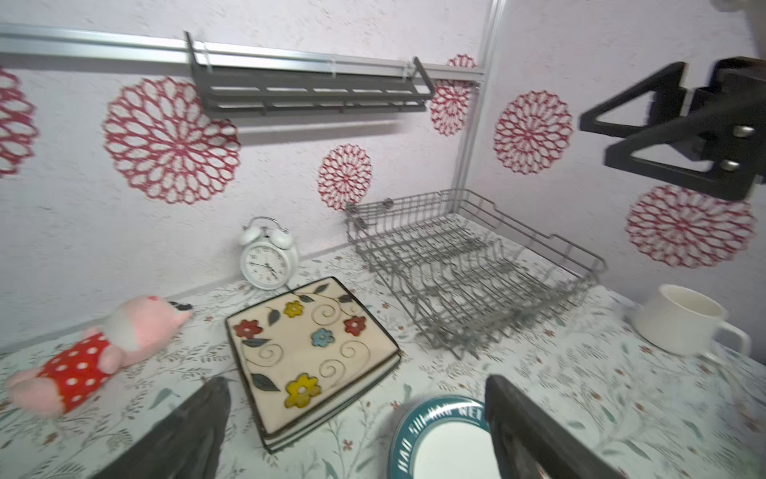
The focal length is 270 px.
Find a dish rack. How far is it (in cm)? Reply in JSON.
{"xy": [472, 270], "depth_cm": 66.7}
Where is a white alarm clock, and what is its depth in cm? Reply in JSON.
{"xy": [269, 255], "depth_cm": 54.6}
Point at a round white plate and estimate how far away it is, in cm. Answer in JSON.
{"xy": [443, 440], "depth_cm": 34.2}
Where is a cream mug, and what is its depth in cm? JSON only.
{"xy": [674, 315], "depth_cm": 47.3}
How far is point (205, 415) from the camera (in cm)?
7.1
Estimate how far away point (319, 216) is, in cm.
72.4
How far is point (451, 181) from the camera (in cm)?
97.2
